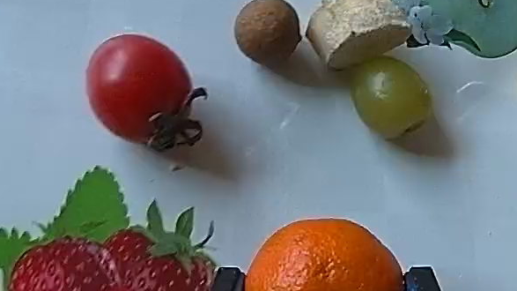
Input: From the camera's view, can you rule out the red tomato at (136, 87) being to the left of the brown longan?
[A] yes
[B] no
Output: [B] no
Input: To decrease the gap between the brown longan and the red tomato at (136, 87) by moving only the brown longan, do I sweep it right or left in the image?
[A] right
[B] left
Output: [B] left
